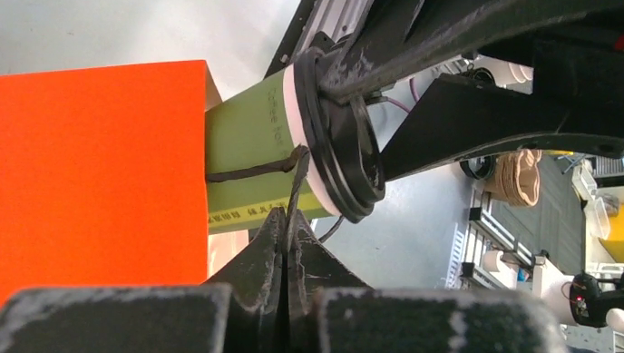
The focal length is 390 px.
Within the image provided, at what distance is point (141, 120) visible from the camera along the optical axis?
0.182 metres

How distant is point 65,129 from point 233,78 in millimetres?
336

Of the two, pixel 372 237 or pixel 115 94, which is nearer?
pixel 115 94

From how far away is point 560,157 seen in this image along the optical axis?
3908 mm

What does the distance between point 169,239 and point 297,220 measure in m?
0.079

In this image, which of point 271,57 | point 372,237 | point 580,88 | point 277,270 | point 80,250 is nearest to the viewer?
point 277,270

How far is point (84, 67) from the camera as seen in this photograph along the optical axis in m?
0.384

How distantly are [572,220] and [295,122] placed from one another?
4504 millimetres

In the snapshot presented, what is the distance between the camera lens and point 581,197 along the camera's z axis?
411.3 cm

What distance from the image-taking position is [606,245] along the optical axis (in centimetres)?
409.5

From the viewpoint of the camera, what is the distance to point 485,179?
35.60 inches

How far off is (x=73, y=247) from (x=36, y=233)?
1.9 centimetres

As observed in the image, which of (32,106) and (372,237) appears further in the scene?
(372,237)

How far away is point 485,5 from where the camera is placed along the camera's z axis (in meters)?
0.142

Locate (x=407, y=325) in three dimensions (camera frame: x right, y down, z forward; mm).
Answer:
(8, 12, 32)

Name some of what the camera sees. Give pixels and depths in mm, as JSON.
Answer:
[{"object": "green cup", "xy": [253, 142], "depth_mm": 176}]

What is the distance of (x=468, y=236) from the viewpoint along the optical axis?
0.825 m

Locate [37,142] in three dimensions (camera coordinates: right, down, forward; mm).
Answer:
(-135, -17, 183)
